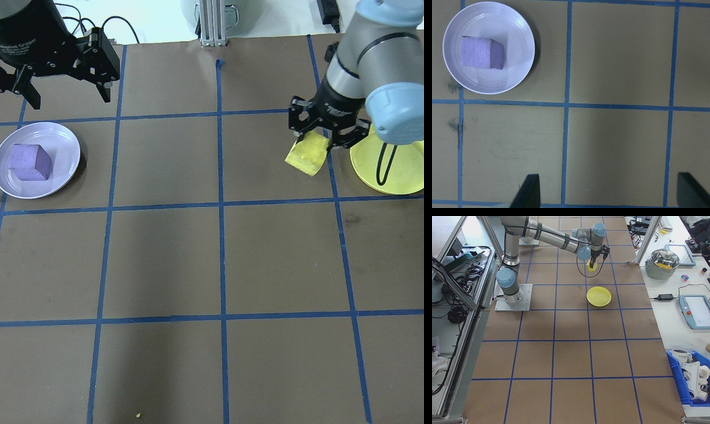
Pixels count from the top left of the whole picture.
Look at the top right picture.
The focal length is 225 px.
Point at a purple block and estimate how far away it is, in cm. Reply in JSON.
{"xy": [482, 52], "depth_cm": 44.7}
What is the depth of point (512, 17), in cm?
49.6
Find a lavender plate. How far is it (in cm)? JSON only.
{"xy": [514, 72], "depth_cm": 50.7}
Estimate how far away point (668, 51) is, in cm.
51.4
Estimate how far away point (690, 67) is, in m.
0.517
